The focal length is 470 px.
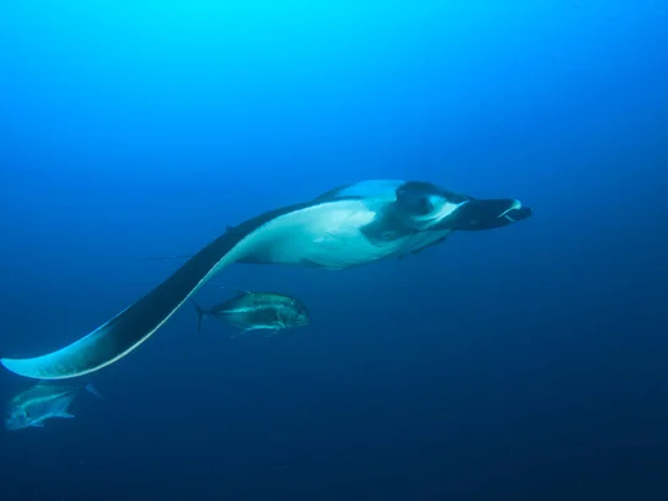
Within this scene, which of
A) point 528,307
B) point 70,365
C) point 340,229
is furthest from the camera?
point 528,307

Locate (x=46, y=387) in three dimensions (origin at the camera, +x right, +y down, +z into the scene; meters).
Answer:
(-3.10, 1.48, 4.95)

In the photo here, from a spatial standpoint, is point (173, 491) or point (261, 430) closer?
point (173, 491)

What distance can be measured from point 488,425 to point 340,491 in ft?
10.5

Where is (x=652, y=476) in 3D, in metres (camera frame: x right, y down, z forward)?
(4.85, 3.45, 7.19)

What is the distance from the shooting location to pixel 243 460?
912 cm

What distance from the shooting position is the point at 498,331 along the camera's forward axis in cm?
1312

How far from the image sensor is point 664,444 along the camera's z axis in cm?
788

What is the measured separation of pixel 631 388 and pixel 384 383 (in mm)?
5050

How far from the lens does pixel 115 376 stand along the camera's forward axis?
12.9 m

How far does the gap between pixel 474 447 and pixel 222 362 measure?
24.2 ft

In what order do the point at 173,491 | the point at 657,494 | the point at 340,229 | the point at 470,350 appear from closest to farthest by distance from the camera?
the point at 340,229
the point at 657,494
the point at 173,491
the point at 470,350

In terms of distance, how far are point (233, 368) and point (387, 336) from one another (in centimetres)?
439

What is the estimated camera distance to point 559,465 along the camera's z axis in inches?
300

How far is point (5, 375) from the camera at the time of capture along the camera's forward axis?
12953 millimetres

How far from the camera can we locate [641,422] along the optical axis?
333 inches

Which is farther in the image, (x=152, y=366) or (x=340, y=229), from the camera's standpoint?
(x=152, y=366)

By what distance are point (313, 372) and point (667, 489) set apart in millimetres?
7404

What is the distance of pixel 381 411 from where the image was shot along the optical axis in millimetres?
9984

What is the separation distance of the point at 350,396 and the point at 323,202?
29.4 ft

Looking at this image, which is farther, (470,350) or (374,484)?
(470,350)

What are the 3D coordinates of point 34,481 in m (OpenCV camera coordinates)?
(-5.95, 4.59, 9.11)

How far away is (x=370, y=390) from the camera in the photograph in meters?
10.7
